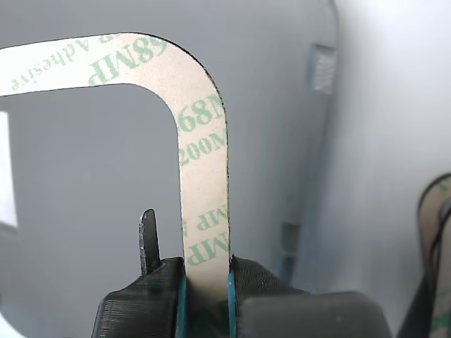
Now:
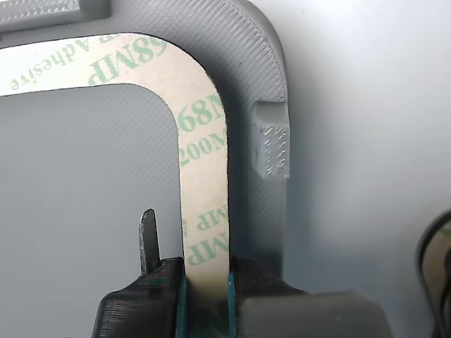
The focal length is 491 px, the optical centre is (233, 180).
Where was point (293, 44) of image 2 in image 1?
[345, 15]
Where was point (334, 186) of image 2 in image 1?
[355, 129]
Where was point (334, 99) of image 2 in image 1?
[368, 62]
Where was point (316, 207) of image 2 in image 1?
[338, 142]
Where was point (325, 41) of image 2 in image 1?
[370, 19]
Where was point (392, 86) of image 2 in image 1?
[413, 63]
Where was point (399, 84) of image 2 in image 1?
[419, 63]
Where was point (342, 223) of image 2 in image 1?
[355, 160]
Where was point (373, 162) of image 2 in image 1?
[389, 117]
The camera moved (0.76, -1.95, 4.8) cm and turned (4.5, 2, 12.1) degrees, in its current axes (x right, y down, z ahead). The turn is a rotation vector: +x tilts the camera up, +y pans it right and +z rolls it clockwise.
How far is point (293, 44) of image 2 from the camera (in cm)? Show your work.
In image 1: (345, 15)
Lens distortion: too large to triangulate
Depth by eye ≈ 16.1 cm
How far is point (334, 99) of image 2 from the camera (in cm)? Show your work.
In image 1: (368, 62)
Lens distortion: too large to triangulate
Depth by eye ≈ 16.7 cm
